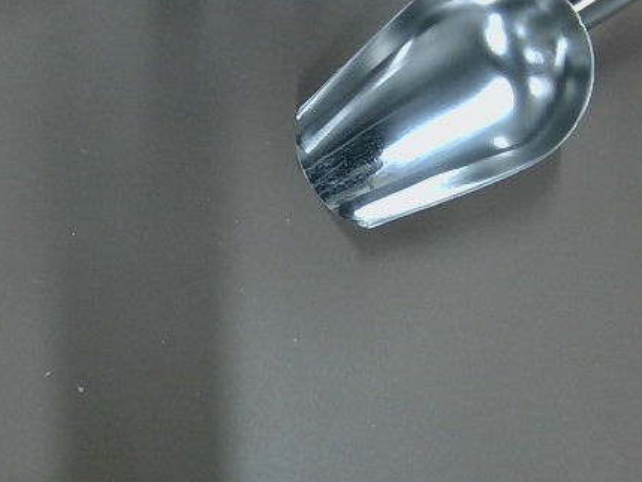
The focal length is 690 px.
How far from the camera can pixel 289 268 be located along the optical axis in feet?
1.21

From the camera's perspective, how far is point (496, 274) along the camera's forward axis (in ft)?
1.22

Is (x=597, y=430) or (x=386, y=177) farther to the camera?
(x=597, y=430)

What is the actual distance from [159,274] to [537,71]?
0.22 m

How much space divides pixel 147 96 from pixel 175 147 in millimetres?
31

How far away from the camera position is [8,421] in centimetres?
37.0

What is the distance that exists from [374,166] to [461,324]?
0.316 feet

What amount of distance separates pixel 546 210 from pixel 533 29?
3.72 inches

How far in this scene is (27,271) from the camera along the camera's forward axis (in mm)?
367

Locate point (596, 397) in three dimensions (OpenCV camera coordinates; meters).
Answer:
(0.145, 0.082, 0.374)

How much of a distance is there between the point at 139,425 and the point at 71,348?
2.20 inches

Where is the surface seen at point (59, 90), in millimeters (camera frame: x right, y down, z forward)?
(-140, -81, 363)

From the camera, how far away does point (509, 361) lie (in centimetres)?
37.2

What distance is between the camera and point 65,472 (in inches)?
14.61

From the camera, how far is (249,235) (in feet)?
1.21

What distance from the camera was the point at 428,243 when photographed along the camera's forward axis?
36.9 cm

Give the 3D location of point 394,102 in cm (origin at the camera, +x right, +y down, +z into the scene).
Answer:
(3.6, -6.9, 34.3)

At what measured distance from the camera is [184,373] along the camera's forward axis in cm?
37.0

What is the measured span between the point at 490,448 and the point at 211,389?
151mm
